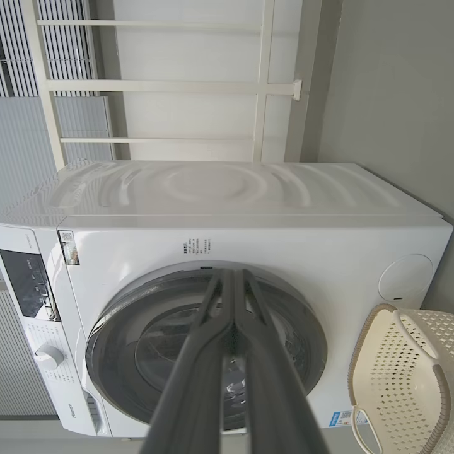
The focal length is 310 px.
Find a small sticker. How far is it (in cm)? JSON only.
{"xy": [69, 248], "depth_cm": 49.1}
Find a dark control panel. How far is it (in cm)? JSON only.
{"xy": [29, 284], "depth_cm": 53.3}
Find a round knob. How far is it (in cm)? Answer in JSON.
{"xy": [48, 357], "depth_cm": 59.3}
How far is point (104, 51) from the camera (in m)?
1.103
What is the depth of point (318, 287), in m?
0.548
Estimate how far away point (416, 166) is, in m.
0.643
